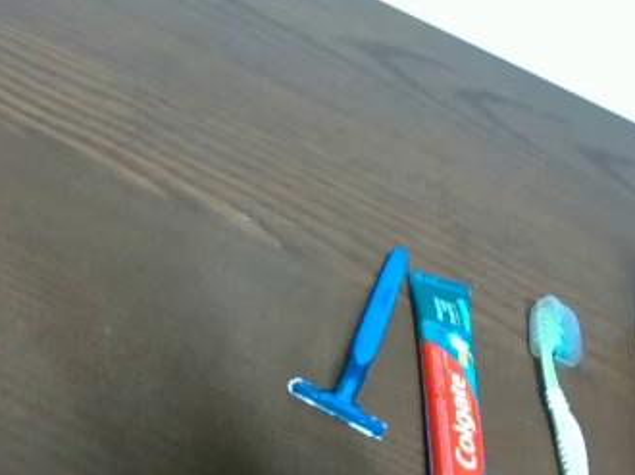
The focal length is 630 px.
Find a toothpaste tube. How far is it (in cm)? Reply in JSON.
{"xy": [441, 297], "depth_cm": 31.6}
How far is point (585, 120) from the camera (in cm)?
53.8
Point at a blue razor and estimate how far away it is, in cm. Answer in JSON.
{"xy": [333, 402], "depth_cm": 26.1}
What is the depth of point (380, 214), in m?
0.36
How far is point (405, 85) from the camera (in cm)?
47.0
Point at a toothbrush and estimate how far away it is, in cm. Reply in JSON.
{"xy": [553, 320], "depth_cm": 33.2}
